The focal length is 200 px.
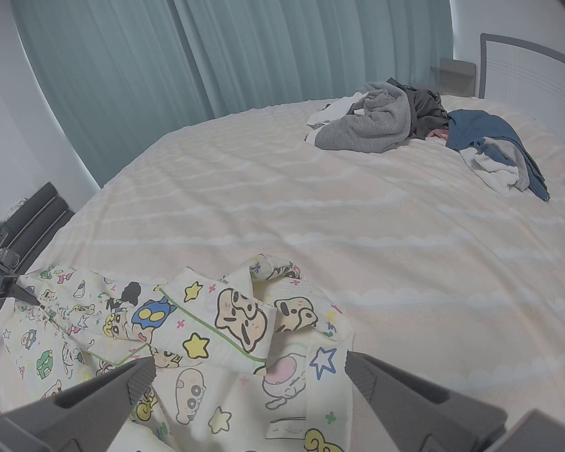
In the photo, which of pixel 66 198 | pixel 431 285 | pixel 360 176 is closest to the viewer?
pixel 431 285

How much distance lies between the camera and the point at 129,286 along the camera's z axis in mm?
218

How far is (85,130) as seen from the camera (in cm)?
134.7

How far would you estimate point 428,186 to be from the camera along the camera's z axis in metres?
0.304

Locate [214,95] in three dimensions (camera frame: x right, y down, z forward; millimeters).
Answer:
(-429, -914, 1257)

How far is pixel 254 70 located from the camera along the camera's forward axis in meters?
1.178

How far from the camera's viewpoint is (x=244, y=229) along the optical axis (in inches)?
11.16

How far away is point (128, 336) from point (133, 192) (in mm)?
496

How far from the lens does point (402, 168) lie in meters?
0.359

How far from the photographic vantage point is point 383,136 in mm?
420

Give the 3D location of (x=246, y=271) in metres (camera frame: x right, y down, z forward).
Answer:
(-0.029, 0.037, 0.161)

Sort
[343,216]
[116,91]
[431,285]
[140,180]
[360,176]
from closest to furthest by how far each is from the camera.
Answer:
[431,285]
[343,216]
[360,176]
[140,180]
[116,91]

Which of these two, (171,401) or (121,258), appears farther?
(121,258)

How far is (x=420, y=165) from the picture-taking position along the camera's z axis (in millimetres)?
363

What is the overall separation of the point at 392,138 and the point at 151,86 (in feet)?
5.468

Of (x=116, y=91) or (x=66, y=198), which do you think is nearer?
(x=116, y=91)

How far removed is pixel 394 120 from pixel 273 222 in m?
0.363

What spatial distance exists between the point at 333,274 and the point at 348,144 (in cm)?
33.1

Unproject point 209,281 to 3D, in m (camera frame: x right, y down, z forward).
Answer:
(-0.065, 0.050, 0.171)

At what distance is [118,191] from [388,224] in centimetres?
73.8

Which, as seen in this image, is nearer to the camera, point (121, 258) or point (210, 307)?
point (210, 307)

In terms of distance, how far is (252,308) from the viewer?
133mm

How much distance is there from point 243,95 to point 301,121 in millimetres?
869
